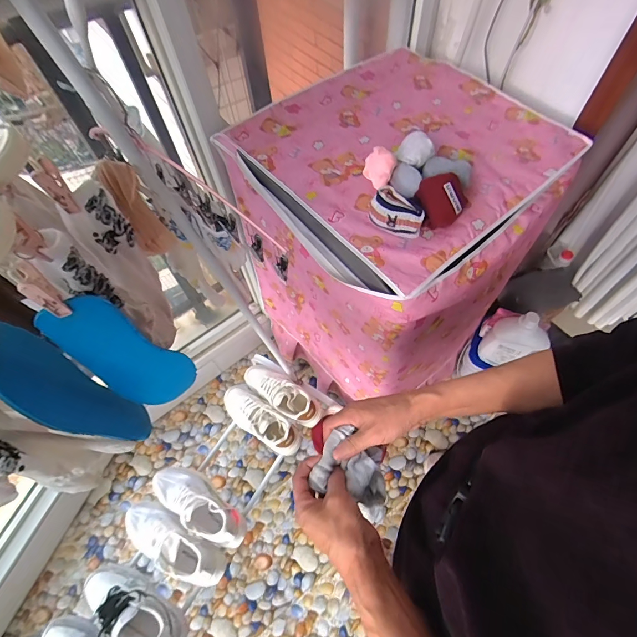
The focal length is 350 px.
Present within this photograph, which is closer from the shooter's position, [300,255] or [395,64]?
[300,255]

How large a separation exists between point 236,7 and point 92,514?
1480 millimetres

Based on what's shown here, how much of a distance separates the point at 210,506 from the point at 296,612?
0.452m

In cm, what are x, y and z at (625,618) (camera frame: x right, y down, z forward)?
(14.7, 14.3, 15.5)

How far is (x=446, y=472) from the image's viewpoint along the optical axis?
0.416m

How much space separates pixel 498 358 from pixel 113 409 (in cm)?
106.1

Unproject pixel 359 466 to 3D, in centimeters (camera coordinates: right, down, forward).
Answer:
(5.3, 18.4, 43.0)

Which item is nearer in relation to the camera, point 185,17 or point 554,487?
point 554,487

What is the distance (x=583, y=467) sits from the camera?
8.22 inches

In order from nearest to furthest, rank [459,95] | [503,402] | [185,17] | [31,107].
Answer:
1. [503,402]
2. [31,107]
3. [185,17]
4. [459,95]

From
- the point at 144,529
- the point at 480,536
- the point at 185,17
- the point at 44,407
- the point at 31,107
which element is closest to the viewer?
the point at 480,536

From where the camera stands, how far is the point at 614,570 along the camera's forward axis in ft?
0.551

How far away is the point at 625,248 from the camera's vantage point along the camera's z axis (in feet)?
3.658

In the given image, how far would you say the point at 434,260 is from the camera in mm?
565

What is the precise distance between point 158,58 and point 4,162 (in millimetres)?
511

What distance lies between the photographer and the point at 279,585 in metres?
1.069

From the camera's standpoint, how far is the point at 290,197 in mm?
646

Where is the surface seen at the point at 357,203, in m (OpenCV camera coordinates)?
(0.074, -0.208, 0.642)

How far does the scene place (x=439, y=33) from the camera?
0.957 m

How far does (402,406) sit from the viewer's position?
1.429 ft

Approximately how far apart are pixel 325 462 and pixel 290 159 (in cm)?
54.5

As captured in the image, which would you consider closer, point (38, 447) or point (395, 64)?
point (38, 447)

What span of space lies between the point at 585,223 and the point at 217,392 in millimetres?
1468
